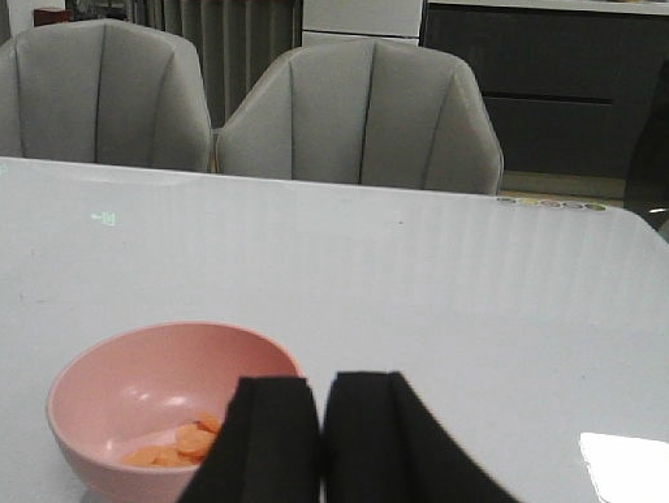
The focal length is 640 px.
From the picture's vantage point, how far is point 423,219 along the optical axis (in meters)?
0.78

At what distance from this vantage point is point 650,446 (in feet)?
1.38

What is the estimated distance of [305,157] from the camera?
45.53 inches

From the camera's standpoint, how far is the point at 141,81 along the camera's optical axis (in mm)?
1157

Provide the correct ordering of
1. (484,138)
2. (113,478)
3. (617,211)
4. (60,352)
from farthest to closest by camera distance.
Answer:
(484,138), (617,211), (60,352), (113,478)

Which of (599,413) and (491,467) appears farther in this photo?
(599,413)

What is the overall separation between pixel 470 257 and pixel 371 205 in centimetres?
18.1

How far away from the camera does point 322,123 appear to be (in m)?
1.15

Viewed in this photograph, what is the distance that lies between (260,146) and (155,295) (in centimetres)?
59.6

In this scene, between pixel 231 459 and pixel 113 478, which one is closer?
pixel 231 459

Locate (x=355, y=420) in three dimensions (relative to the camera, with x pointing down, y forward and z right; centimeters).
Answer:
(2.6, 10.0, 0.3)

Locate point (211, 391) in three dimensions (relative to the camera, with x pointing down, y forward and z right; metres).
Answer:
(0.088, 0.402, -0.078)

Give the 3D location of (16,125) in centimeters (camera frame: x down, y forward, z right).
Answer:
(-23.0, 115.5, -58.2)

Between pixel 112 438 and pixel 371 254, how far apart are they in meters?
0.36

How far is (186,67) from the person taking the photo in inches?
44.86

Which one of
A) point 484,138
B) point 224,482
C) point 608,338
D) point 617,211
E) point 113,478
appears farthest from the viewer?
point 484,138

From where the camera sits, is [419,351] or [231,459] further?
[419,351]

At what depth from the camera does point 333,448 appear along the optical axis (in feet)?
0.31

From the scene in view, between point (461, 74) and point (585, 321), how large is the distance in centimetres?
64.7

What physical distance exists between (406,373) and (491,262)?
239mm

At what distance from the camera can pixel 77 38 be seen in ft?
3.86

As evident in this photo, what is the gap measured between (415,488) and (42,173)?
2.904 ft

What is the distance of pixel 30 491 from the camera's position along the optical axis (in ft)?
1.13
